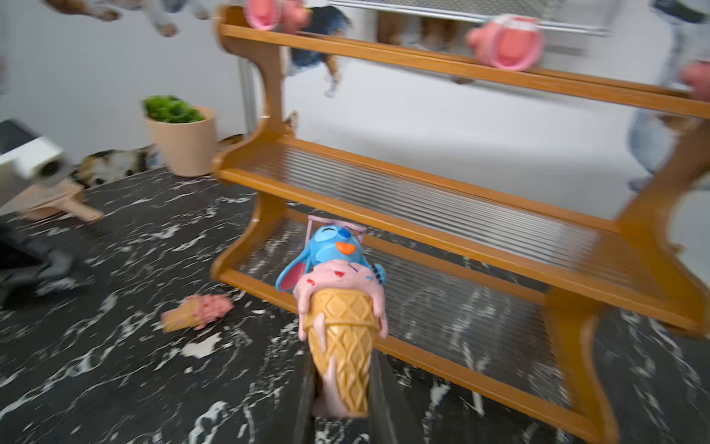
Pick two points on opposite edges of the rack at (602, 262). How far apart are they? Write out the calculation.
Real span ~ 30.1 cm
Opposite edges: (426, 369), (483, 66)
Apparent span = sqrt((483 - 426)**2 + (369 - 66)**2) = 308 px
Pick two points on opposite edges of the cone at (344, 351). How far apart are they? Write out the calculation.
Real span ~ 2.2 cm
Opposite edges: (309, 347), (370, 355)
Apparent span = sqrt((370 - 309)**2 + (355 - 347)**2) = 62 px
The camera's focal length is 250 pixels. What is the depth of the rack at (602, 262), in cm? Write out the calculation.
Distance from the camera = focal length * real span / apparent span = 250 * 30.1 / 308 = 24.4 cm
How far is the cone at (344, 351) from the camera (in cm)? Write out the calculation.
Distance from the camera = focal length * real span / apparent span = 250 * 2.2 / 62 = 8.9 cm
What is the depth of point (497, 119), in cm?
46.5
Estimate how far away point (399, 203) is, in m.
0.30
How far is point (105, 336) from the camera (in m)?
0.30
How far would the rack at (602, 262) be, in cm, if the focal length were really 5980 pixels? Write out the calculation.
Distance from the camera = focal length * real span / apparent span = 5980 * 30.1 / 308 = 584.4 cm
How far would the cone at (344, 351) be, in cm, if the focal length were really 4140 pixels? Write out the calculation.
Distance from the camera = focal length * real span / apparent span = 4140 * 2.2 / 62 = 146.9 cm
